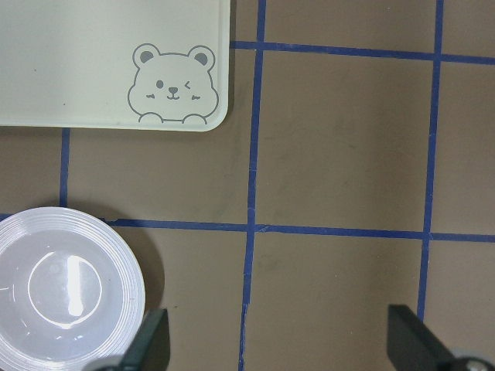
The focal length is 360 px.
gripper lateral delta to the round plate at pixel (66, 286) - left by 25.2 centimeters
TCP advance needed to reach the round plate at pixel (66, 286) - 29.7 centimeters
